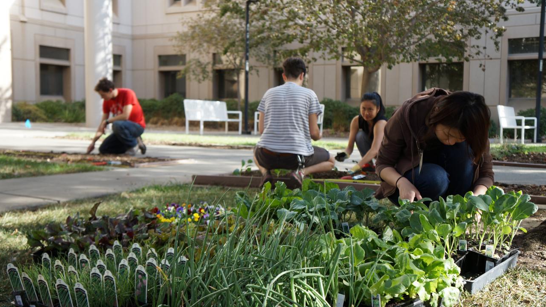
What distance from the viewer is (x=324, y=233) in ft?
6.09

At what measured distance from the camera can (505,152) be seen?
8.87m

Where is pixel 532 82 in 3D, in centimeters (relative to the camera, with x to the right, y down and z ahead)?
(924, -253, 1868)

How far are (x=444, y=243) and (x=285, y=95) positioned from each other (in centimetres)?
301

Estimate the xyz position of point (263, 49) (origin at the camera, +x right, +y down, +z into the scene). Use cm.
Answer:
(-43, -454, 2287)

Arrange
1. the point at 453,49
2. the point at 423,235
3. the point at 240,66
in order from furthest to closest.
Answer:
the point at 240,66
the point at 453,49
the point at 423,235

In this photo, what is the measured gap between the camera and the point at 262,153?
545cm

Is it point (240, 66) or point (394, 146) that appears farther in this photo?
point (240, 66)

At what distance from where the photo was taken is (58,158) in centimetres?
869

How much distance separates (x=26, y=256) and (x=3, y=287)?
0.45 meters

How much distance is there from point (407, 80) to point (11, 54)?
57.1ft

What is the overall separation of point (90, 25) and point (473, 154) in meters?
17.9

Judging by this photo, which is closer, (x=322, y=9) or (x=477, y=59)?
(x=322, y=9)

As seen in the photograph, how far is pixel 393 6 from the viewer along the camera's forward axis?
48.3ft

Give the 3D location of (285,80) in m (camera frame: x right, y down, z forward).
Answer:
(0.14, -0.77, 5.57)

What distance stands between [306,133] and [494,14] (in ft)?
42.8

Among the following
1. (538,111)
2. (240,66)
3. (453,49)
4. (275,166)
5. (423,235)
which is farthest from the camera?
(240,66)

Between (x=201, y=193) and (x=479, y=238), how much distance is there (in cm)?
308

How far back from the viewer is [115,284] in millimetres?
2017

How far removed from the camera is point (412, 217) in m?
2.33

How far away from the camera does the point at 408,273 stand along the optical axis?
6.37 ft

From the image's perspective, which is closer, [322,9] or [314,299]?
[314,299]

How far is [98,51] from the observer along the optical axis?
745 inches
